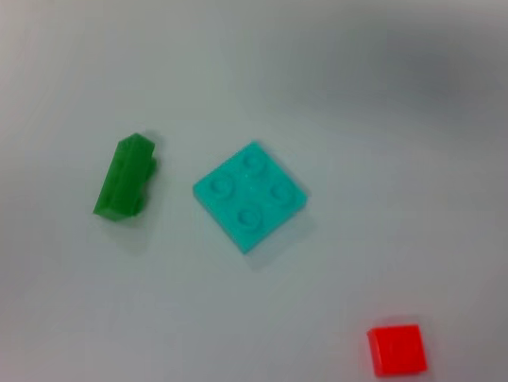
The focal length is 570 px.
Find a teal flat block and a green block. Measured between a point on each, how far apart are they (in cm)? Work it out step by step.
Teal flat block: at (250, 195), depth ≈ 21.6 cm
Green block: at (124, 177), depth ≈ 21.4 cm
Offset across the image ≈ 4.8 cm
Depth offset = 21.6 - 21.4 = 0.2 cm
Total distance = sqrt(offset across the image^2 + depth offset^2) = sqrt(4.8^2 + 0.2^2) = 4.8 cm
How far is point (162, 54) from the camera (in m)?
0.246
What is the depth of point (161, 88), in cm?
24.0
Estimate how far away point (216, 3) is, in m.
0.254
